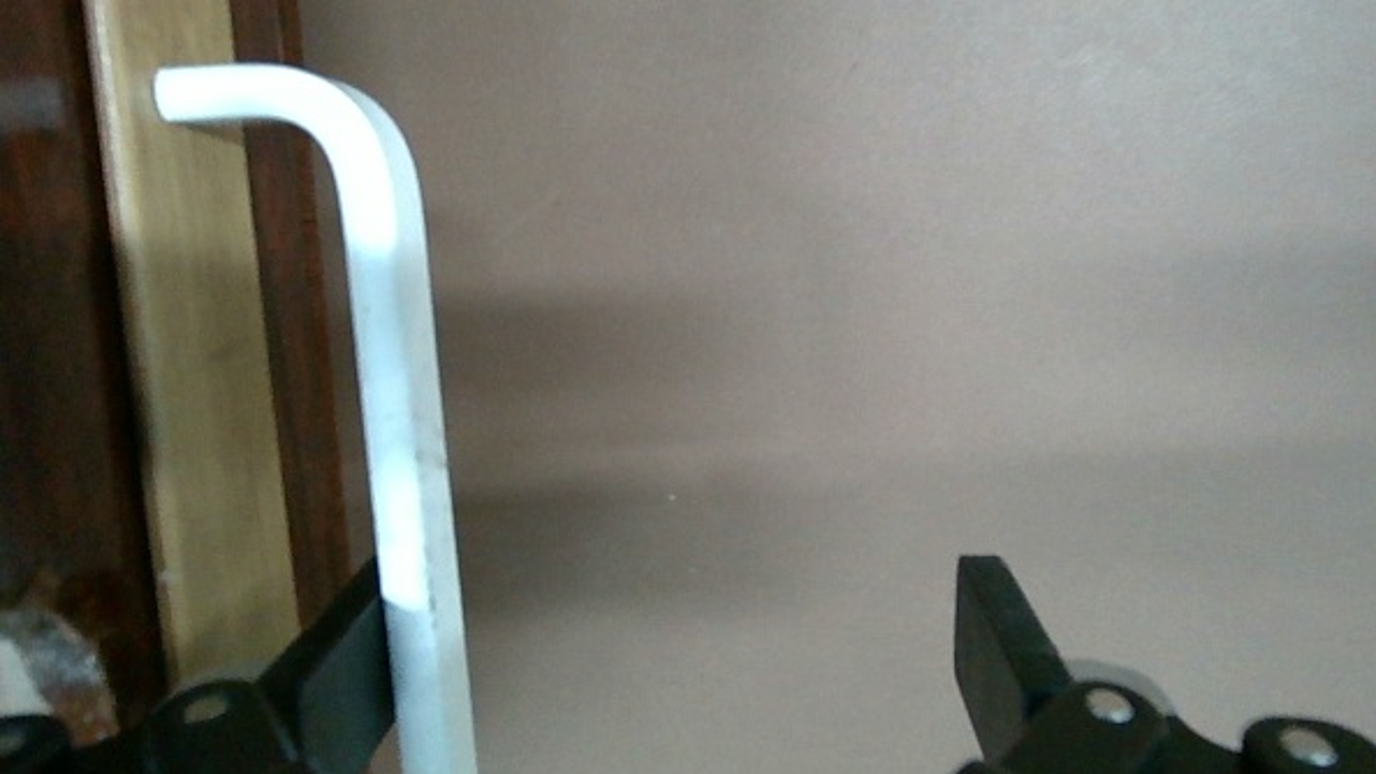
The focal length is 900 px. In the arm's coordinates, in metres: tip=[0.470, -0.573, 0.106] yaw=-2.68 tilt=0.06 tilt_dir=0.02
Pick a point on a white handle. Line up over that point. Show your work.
White handle: pixel (397, 469)
Where the gripper would land: (735, 443)
Offset right in the image ≈ -0.036 m
Offset up in the image ≈ 0.037 m, after correcting for the viewing angle (in raw pixels, the point is below the landing spot)
Image right, in the arm's axes = (cos(yaw), sin(yaw)) = (cos(-2.68), sin(-2.68)) = (-0.895, -0.445)
Image up, in the arm's axes = (-sin(yaw), cos(yaw)) = (0.445, -0.895)
Move = offset right * image right + offset up * image up = -0.036 * (-0.895, -0.445) + 0.037 * (0.445, -0.895) = (0.049, -0.017) m
Target = tip + move = (0.470, -0.573) + (0.049, -0.017) = (0.519, -0.590) m
Distance to move = sqrt(0.049^2 + (-0.017)^2) = 0.052 m
Lined up before the move (within 0.02 m)? 0.052 >= 0.02, so no
